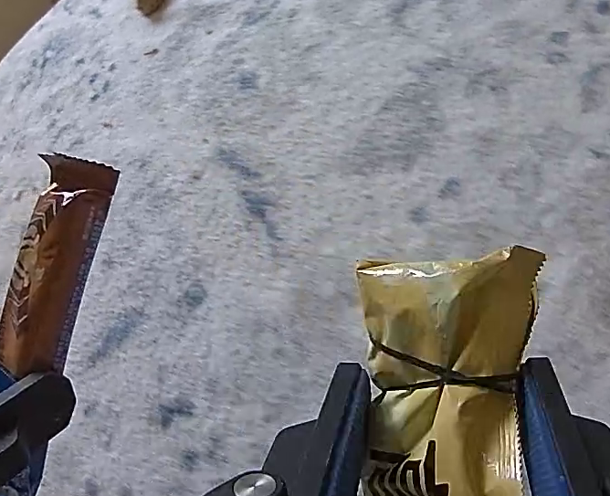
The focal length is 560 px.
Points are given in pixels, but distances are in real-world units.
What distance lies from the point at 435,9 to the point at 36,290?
0.683 ft

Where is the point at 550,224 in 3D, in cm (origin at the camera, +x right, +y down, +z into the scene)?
(8.3, -0.8, 17.8)

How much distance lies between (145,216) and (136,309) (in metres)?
0.047

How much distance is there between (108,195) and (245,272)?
0.077m

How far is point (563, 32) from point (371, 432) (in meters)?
0.191

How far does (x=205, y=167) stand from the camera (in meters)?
0.260

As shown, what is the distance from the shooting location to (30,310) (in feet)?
0.503

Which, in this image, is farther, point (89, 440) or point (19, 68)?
point (19, 68)

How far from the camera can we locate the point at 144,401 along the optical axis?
0.220 metres

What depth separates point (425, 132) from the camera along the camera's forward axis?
0.216m

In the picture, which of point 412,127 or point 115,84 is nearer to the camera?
point 412,127

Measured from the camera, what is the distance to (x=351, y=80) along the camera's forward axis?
24.6cm

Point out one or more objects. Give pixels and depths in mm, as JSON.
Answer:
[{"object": "crumpled gold snack wrapper", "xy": [446, 428], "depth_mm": 97}]

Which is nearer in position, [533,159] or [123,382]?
[533,159]

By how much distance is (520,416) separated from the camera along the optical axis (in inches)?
3.81

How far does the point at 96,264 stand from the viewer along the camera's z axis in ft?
0.868

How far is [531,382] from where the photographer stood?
0.096 metres

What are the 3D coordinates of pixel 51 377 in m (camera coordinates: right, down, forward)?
(-0.076, 0.037, 0.151)
